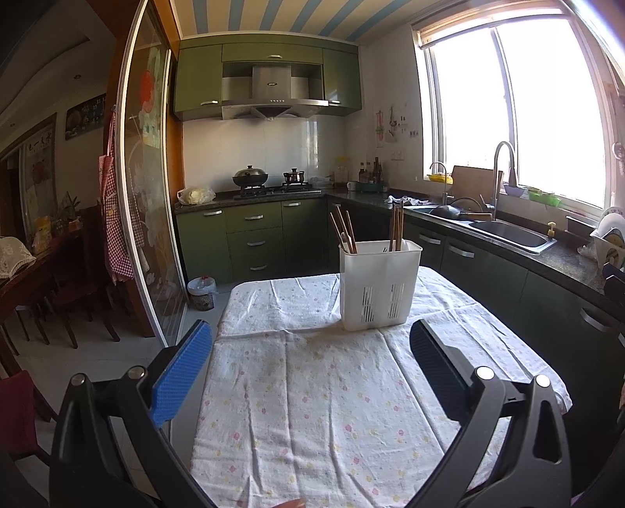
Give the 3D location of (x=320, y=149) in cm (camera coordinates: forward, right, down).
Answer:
(239.6, 11.2, -114.3)

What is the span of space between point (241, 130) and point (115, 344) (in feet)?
7.153

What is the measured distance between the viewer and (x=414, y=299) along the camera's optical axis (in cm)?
51.9

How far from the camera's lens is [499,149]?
807 mm

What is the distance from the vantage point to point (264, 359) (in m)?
0.369

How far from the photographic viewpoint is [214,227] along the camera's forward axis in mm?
1792

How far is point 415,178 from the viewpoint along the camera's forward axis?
168.3cm

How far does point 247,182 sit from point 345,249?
176.2cm

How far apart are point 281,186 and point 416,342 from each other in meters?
2.231

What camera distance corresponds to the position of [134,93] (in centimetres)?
75.8

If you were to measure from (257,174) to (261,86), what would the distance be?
0.832 meters

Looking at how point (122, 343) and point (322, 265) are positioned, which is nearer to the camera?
point (122, 343)

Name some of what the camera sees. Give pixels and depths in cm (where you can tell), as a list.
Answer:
- pale spoon [345,241]: 43.2 cm
- small bin [201,291]: 168.9 cm
- sink [512,235]: 86.1 cm
- glass sliding door [152,195]
- white slotted utensil holder [378,285]: 39.9 cm
- wok [250,179]: 192.1 cm

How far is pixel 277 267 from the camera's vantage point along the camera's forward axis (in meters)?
2.096

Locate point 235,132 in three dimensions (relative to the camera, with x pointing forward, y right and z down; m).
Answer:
(2.058, -0.736, -1.209)

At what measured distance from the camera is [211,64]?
4.717 feet

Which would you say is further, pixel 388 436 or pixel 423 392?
pixel 423 392

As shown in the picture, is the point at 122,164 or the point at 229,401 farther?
the point at 122,164
